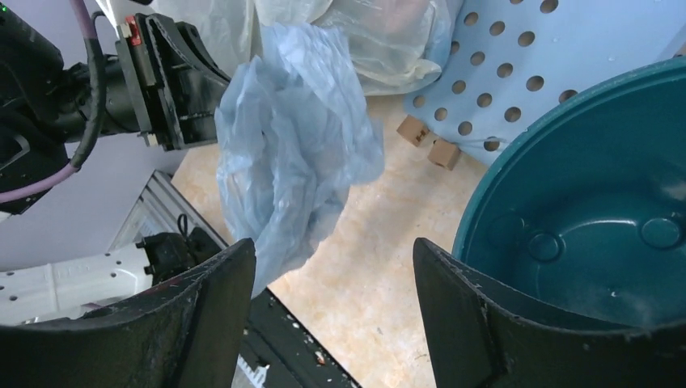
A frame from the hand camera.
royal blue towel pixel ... Can't see any royal blue towel.
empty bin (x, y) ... <582, 234>
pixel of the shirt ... No shirt in view.
